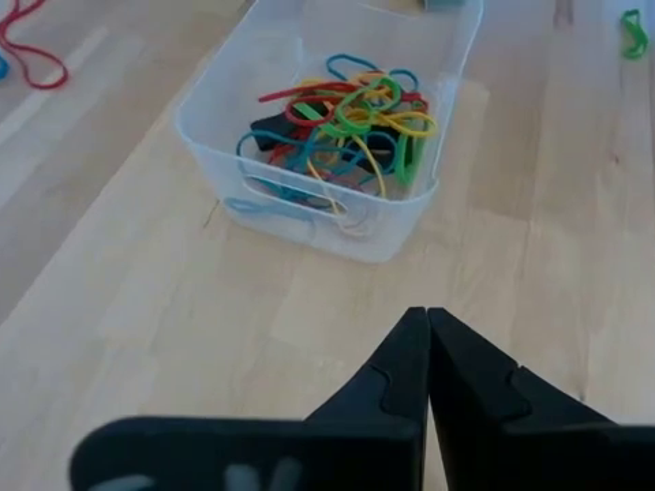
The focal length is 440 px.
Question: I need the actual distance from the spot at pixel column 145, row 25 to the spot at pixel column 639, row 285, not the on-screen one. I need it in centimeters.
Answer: About 43.8 cm

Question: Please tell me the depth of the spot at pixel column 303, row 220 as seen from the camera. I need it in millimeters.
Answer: About 262 mm

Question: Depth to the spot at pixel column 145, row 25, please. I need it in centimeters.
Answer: About 39.1 cm

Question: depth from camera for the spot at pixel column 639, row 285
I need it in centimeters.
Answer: About 27.9 cm

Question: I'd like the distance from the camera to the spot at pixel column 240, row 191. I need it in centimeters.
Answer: About 25.7 cm

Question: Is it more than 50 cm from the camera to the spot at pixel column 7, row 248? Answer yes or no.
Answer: No

